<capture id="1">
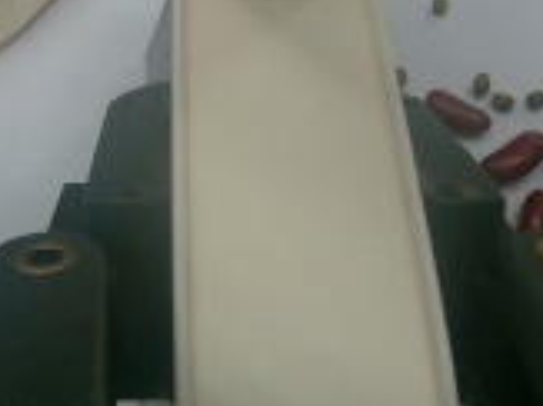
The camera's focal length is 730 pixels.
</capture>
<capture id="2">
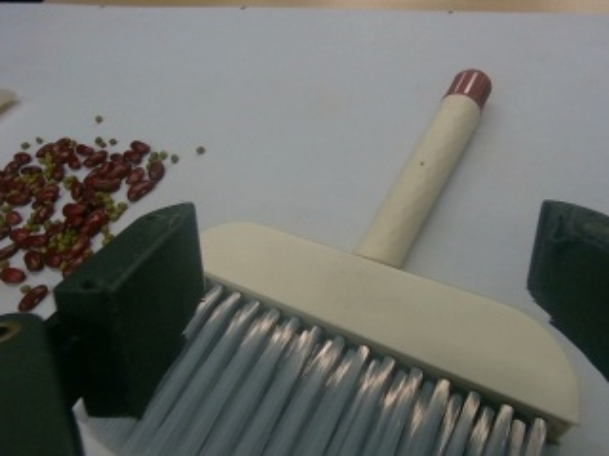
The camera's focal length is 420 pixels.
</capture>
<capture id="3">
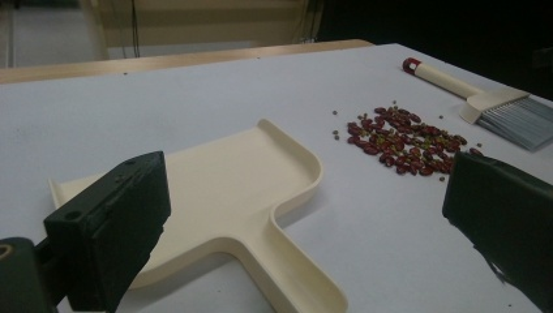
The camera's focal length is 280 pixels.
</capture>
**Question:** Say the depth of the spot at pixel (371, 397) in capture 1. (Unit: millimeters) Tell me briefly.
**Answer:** The spot at pixel (371, 397) in capture 1 is at a depth of 68 mm.

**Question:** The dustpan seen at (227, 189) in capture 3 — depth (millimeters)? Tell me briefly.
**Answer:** The distance between the lens and the dustpan seen at (227, 189) in capture 3 is 211 mm.

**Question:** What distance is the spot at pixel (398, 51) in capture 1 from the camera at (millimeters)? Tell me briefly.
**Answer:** The depth of the spot at pixel (398, 51) in capture 1 is 192 mm.

